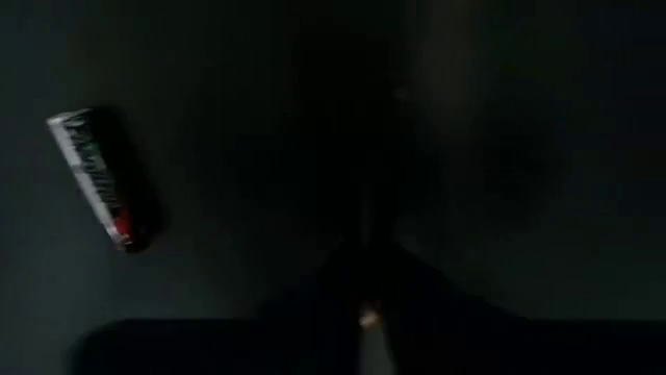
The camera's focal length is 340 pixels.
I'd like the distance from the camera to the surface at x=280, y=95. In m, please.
0.085 metres
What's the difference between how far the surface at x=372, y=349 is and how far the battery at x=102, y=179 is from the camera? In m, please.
0.027 metres
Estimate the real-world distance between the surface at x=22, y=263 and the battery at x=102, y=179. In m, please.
0.049 metres
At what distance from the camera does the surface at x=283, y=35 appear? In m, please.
0.079 metres
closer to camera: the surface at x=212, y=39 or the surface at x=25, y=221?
The surface at x=212, y=39
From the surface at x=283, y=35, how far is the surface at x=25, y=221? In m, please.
0.098 metres
